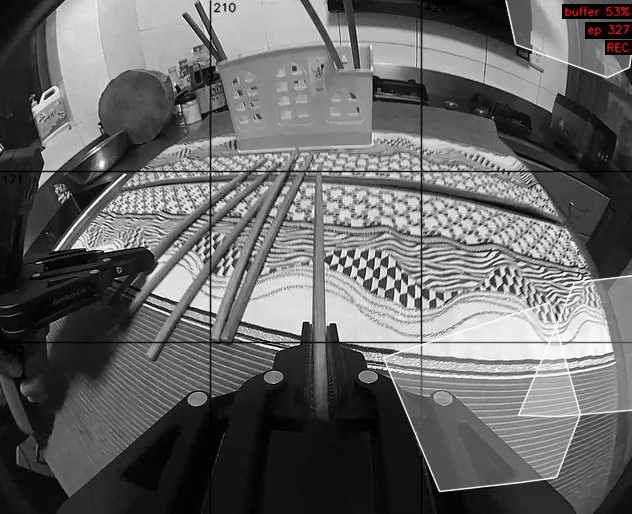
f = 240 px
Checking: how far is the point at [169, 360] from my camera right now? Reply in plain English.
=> 12.8 cm.
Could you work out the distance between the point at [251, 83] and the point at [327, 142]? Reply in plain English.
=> Looks like 12.8 cm.
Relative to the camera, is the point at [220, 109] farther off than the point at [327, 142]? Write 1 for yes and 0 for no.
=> 1
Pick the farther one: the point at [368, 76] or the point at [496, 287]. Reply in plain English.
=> My answer is the point at [368, 76].
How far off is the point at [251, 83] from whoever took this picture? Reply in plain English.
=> Approximately 23.9 cm.
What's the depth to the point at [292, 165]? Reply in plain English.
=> Around 27.1 cm.
